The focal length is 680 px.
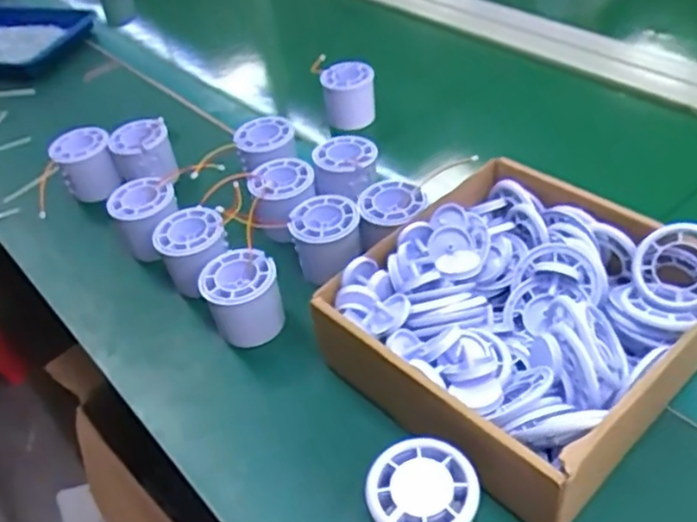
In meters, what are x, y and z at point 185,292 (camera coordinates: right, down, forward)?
(-0.132, 0.025, 0.550)

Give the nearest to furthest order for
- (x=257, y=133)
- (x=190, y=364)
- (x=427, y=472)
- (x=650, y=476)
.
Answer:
(x=427, y=472)
(x=650, y=476)
(x=190, y=364)
(x=257, y=133)

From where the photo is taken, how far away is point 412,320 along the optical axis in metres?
0.428

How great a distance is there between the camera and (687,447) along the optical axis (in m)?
0.407

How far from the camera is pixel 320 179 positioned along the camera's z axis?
0.564 meters

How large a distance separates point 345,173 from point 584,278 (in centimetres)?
21.3

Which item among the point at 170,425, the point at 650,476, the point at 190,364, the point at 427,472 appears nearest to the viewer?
the point at 427,472

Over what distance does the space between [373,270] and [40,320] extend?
1.010 metres

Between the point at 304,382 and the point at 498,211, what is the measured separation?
0.192 m

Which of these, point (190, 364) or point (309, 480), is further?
point (190, 364)

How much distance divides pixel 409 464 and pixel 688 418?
188mm

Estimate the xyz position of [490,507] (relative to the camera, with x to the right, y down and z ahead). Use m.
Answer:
(0.080, 0.140, 0.383)

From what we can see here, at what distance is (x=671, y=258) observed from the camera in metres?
0.439

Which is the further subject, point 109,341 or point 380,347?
point 109,341

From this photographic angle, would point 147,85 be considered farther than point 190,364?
Yes

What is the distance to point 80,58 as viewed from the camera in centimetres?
87.8

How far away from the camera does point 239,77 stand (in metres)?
1.934

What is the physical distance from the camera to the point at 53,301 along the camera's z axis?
0.567 metres

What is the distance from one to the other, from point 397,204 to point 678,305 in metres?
0.213

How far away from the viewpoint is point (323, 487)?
42.4 cm

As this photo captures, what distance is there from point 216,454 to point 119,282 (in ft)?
0.650

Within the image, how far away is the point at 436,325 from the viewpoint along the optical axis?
1.404 feet

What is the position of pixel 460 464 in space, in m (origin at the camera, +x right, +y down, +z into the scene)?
(0.059, 0.108, 0.360)
